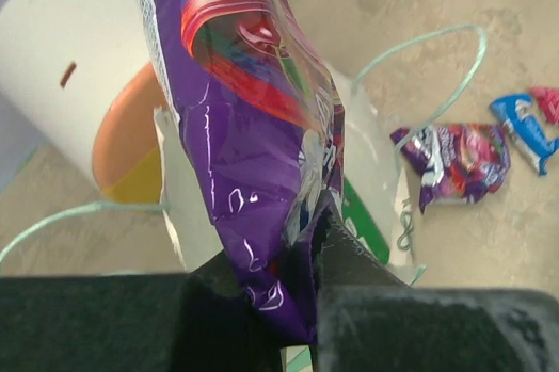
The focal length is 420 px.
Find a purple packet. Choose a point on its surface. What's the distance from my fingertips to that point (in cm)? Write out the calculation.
Where the fingertips would meet: at (304, 199), depth ~ 14.8 cm
Purple packet: at (461, 160), depth ~ 50.9 cm
Ahead = object depth - fingertip depth = 50.9 - 14.8 = 36.1 cm
Right of the fingertips ~ 17.2 cm
Down from the fingertips ~ 1.3 cm
Distance = sqrt(ahead**2 + right**2 + down**2) = sqrt(36.1**2 + 17.2**2 + 1.3**2) = 40.0 cm
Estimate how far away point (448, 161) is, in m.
0.512
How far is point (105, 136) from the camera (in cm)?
33.0
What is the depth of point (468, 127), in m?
0.543
